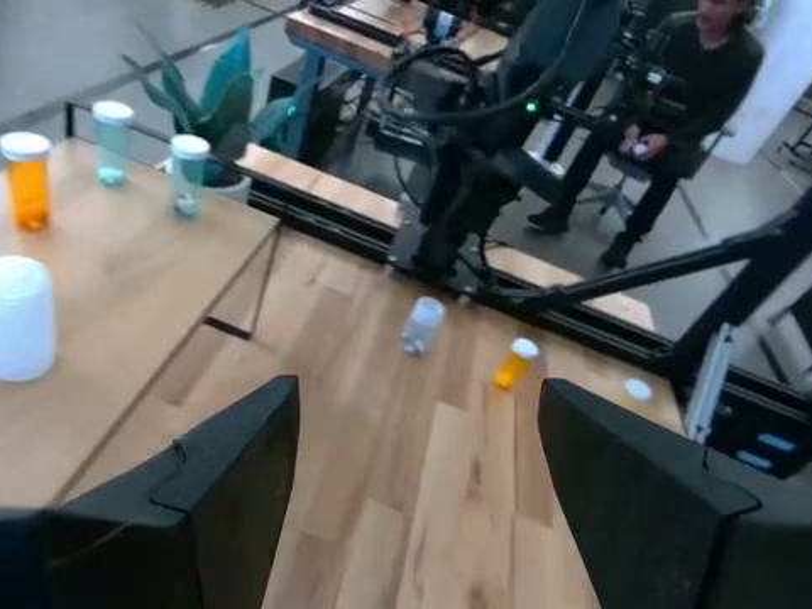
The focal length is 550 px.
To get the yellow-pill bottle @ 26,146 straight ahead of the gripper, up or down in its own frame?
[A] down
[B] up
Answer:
[B]
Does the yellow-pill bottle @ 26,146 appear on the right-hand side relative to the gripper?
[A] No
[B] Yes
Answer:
[A]
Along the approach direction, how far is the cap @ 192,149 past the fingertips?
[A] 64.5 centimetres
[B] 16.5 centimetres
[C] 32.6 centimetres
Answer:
[C]
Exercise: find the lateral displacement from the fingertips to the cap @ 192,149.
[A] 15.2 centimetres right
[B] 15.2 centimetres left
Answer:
[B]
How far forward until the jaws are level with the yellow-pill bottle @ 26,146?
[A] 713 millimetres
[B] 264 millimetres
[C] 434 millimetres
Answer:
[B]
